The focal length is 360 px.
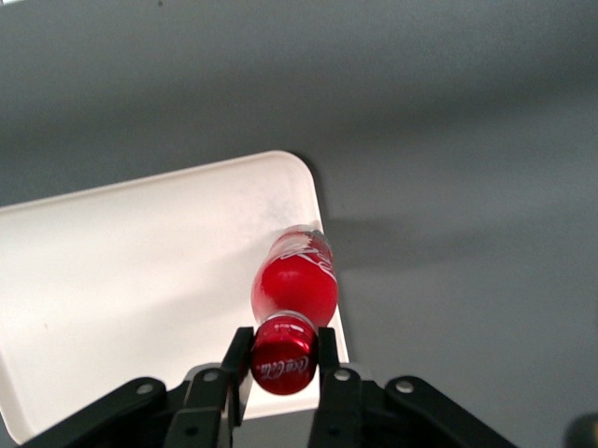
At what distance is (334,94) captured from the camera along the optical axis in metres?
0.323

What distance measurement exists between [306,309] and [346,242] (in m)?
0.174

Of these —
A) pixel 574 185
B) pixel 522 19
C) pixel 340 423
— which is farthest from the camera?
pixel 574 185

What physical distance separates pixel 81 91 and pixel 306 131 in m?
0.208

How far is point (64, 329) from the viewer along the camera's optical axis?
365 mm

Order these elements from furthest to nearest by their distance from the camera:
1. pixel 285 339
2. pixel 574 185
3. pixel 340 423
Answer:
1. pixel 574 185
2. pixel 285 339
3. pixel 340 423

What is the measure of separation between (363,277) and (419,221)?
7.6cm

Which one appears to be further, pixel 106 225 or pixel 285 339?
pixel 106 225

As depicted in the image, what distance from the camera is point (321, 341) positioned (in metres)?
0.134

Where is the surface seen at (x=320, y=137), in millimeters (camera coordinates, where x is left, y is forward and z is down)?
(-16, 330, -80)

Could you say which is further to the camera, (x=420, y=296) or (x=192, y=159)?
(x=420, y=296)

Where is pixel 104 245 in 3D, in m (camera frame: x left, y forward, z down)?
(0.194, 0.349, 0.021)

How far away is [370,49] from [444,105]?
8.3cm

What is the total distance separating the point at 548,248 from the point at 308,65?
0.288 meters

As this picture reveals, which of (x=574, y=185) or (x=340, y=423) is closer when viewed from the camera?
(x=340, y=423)

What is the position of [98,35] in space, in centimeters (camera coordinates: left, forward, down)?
(18.1, 31.5, -16.8)

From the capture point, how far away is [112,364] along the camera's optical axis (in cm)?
37.2

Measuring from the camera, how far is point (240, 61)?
0.318 meters

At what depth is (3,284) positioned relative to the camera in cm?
35.7

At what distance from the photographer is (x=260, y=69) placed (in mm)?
319

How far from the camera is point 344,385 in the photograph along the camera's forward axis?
0.103 metres

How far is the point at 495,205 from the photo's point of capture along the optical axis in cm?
34.0

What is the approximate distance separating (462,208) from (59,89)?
389 mm
